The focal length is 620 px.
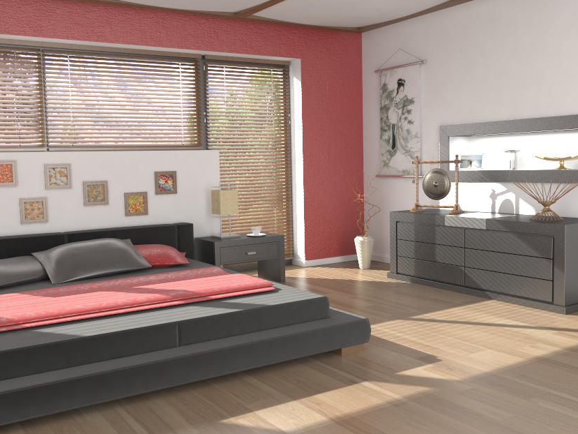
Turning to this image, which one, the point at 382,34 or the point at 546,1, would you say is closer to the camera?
the point at 546,1

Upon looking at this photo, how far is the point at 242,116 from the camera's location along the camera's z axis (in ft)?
19.8

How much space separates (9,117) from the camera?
493 cm

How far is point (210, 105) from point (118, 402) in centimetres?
359

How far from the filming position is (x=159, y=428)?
2.52m

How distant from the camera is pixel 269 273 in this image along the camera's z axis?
5708 millimetres

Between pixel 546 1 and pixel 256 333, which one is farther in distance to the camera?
pixel 546 1

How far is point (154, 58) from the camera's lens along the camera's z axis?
18.1ft

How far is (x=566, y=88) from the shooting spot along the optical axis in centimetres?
473

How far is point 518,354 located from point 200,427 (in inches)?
72.0

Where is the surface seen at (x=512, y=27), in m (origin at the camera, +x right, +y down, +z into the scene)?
(1.81, -1.54, 5.08)

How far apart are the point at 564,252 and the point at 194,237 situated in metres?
3.01

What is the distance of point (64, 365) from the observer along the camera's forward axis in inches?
107

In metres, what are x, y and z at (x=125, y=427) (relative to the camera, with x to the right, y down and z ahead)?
(-0.67, 0.86, 2.53)

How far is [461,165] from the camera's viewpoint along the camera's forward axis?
5.70 m

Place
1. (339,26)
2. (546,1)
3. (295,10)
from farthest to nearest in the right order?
1. (339,26)
2. (295,10)
3. (546,1)

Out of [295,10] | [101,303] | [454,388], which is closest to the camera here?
[454,388]

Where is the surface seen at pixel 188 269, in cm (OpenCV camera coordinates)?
(-73, 38, 449)

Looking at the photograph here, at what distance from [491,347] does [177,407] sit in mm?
1832

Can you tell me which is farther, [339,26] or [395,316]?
[339,26]

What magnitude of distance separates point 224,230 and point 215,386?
3142mm

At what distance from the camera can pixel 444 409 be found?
8.76 ft

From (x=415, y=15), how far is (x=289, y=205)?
220 centimetres
